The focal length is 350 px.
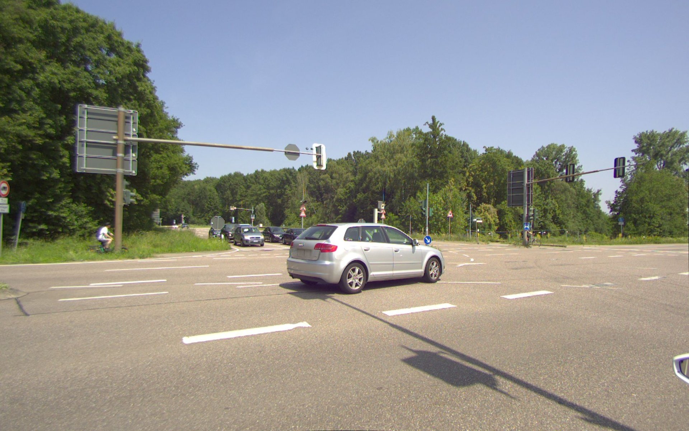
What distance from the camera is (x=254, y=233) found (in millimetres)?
26353

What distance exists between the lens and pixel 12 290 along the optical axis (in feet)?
21.0

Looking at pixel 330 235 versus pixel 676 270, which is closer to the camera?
pixel 330 235

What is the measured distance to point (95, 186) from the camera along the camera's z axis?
86.1 feet

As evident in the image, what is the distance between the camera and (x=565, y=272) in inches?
417

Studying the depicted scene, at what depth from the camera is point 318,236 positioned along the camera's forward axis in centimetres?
684

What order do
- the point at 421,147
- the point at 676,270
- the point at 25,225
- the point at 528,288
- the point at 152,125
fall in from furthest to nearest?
the point at 421,147 > the point at 152,125 > the point at 25,225 > the point at 676,270 > the point at 528,288

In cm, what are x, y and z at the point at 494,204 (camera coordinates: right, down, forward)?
(2960, -260, 7107)

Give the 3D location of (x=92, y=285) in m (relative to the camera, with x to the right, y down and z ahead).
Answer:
(-5.49, 1.39, 7.61)

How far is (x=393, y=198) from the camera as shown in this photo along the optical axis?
72568 mm

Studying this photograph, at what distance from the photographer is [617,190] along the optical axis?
233 feet

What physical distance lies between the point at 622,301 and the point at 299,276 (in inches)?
243

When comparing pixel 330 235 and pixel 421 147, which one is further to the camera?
pixel 421 147

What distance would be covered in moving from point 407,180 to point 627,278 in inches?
2592

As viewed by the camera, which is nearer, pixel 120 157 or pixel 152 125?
pixel 120 157

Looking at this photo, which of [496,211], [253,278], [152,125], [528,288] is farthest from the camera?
[496,211]

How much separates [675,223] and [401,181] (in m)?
58.8

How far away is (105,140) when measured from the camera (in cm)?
1609

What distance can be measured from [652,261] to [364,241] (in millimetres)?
14451

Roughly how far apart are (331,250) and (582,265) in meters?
10.9

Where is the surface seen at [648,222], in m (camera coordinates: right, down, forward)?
(57.39, 0.86, 67.28)

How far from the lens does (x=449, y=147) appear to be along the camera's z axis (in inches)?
3118

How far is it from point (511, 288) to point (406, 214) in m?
48.8
